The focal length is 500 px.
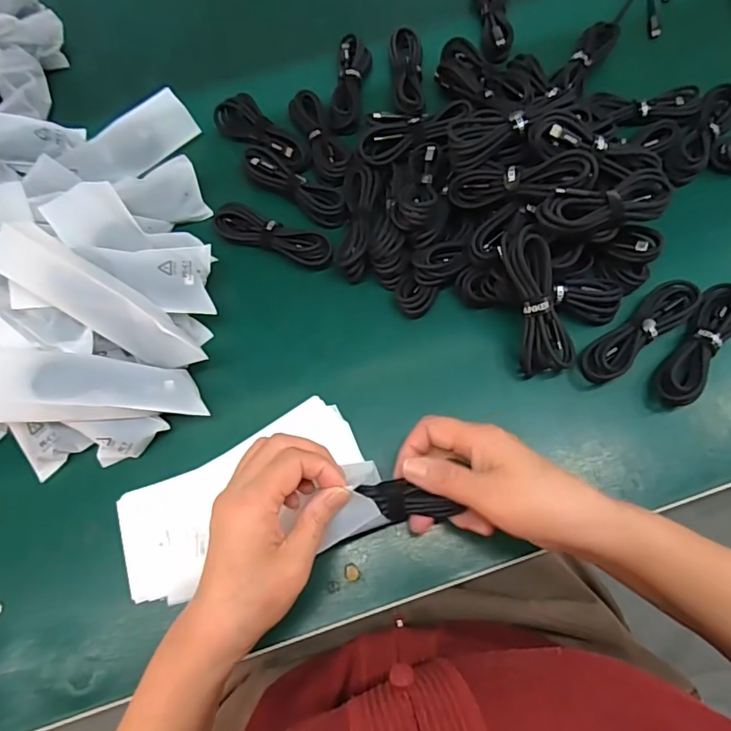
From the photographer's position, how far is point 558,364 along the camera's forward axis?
1.269 ft

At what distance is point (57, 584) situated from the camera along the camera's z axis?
36.8cm

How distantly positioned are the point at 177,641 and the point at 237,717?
17.2 centimetres

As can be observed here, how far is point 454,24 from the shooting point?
647 millimetres

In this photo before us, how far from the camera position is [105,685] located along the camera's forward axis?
35.0 centimetres

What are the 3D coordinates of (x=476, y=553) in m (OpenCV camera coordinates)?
(0.080, 0.135, 0.362)

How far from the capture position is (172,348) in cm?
38.3

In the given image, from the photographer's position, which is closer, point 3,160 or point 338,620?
point 338,620

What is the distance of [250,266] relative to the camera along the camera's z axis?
453 mm

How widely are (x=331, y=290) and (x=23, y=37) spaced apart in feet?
1.420

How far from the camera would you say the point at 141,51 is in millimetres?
601

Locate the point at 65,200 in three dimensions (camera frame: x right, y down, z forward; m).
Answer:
(-0.237, -0.130, 0.397)

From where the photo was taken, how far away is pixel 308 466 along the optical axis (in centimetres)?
30.7

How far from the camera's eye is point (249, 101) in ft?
1.609

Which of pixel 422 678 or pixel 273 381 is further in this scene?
pixel 273 381

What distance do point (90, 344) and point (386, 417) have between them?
23.6cm

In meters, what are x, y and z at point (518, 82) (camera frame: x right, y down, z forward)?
(0.144, -0.266, 0.475)

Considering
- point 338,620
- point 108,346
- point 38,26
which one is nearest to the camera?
point 338,620

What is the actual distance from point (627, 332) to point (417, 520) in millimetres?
227

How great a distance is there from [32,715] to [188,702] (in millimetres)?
157

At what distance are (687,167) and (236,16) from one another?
1.823 feet

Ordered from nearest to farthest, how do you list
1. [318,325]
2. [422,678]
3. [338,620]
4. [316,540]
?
[422,678] < [316,540] < [338,620] < [318,325]

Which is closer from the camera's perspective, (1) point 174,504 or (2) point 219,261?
(1) point 174,504
